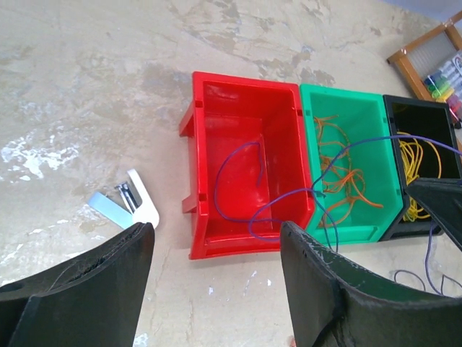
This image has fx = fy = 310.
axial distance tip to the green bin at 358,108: 10 inches
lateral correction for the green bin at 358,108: right
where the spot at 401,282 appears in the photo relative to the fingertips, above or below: below
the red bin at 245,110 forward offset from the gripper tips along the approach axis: 9 inches
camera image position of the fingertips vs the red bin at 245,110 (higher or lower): lower
